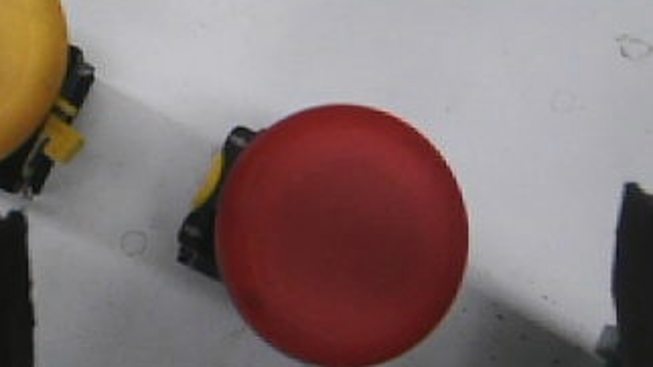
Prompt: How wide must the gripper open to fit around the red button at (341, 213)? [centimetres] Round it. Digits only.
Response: 4

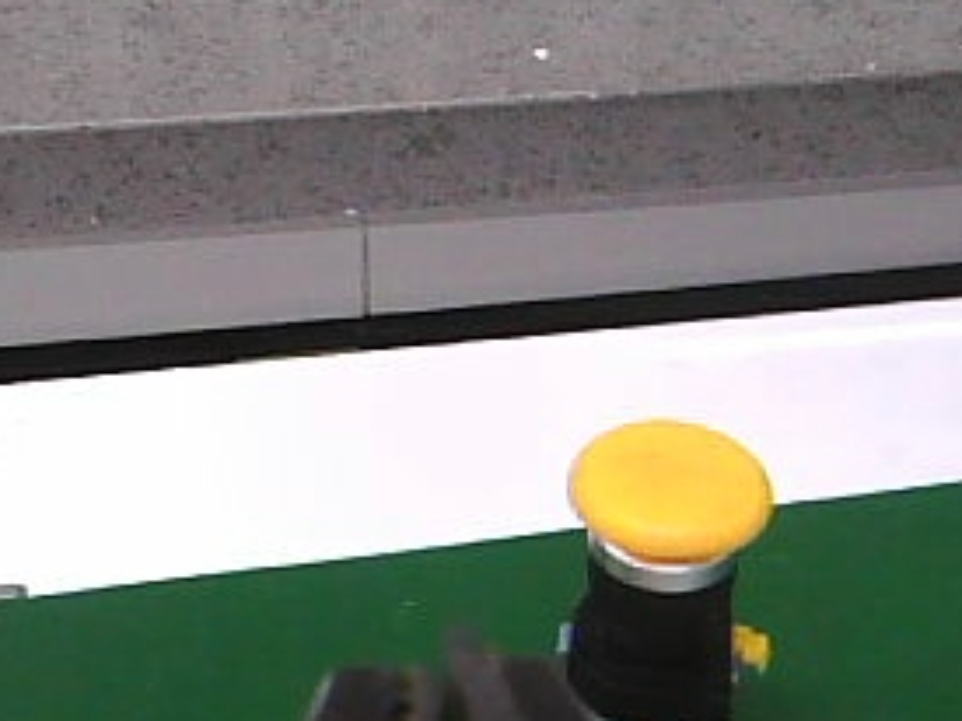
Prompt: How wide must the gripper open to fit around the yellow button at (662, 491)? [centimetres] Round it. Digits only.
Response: 4

